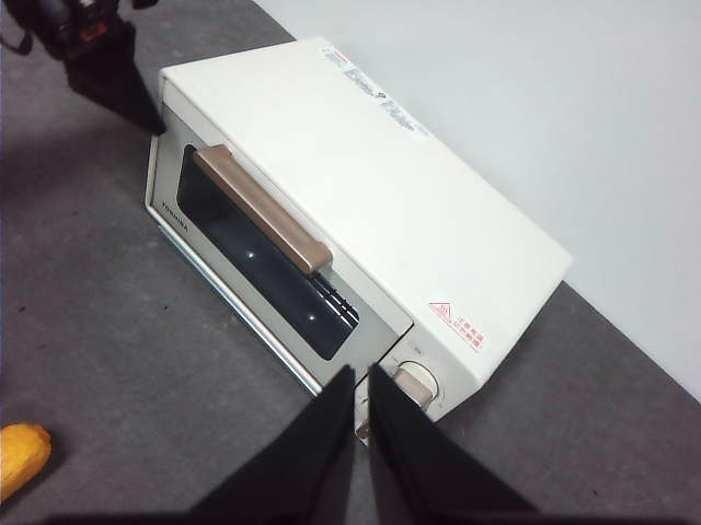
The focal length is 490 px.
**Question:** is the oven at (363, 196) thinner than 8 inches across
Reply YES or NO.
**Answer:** NO

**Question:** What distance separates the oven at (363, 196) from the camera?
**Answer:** Estimated at 41.5 centimetres.

